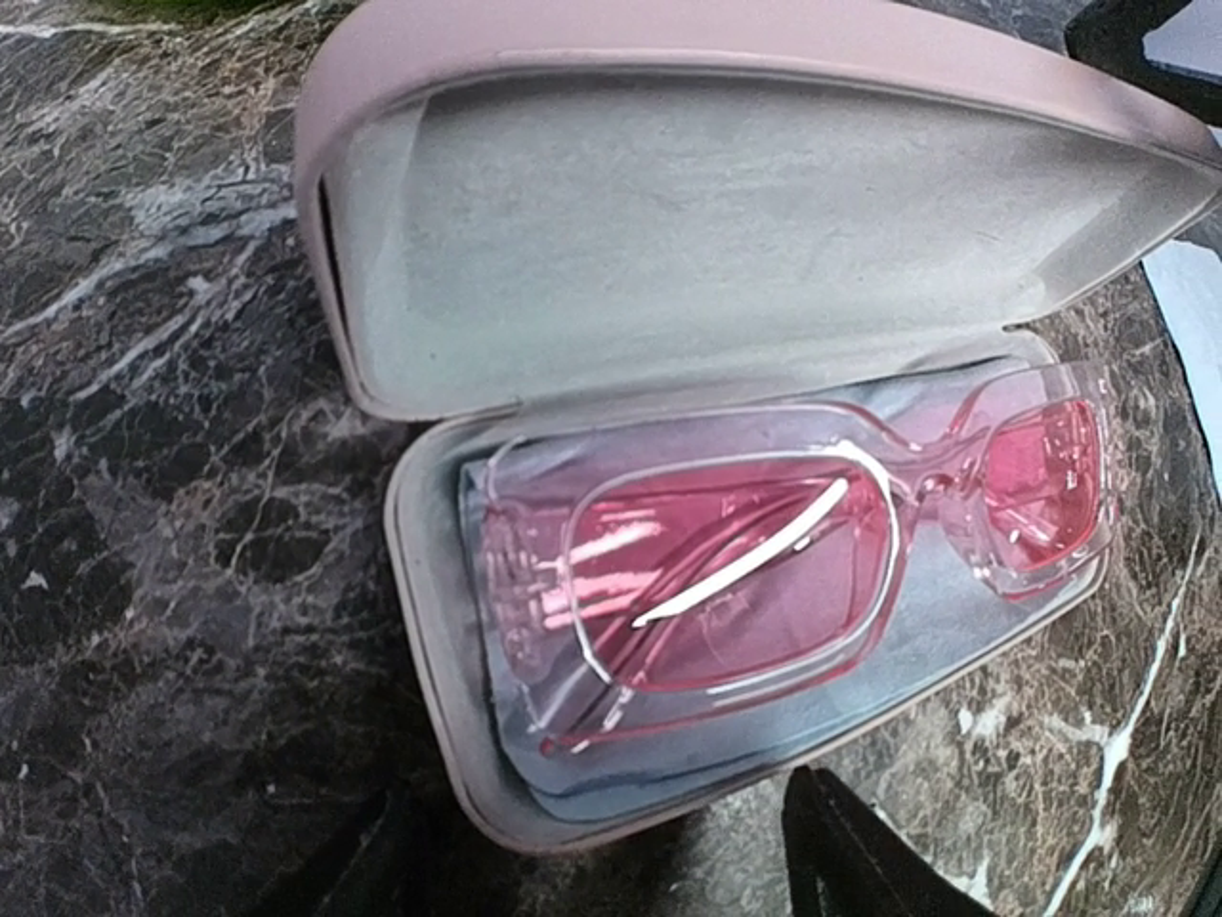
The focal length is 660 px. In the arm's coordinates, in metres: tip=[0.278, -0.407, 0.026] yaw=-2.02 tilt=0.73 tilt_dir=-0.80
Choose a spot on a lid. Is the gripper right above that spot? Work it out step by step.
Lid: at (587, 199)
Going straight down, the gripper lands at: (610, 808)
Offset right in the picture ~ -0.013 m
Offset up in the picture ~ 0.076 m
Picture right, in the arm's axes = (cos(yaw), sin(yaw)) = (cos(-2.02), sin(-2.02)) = (-0.434, -0.901)
Picture up, in the arm's axes = (-sin(yaw), cos(yaw)) = (0.901, -0.434)
Move = offset right * picture right + offset up * picture up = -0.013 * (-0.434, -0.901) + 0.076 * (0.901, -0.434) = (0.074, -0.021) m
Goal = tip + move = (0.278, -0.407) + (0.074, -0.021) = (0.352, -0.428) m
Length of the move = sqrt(0.074**2 + (-0.021)**2) = 0.077 m
Lined up (within 0.02 m)? 0.077 >= 0.02, so no
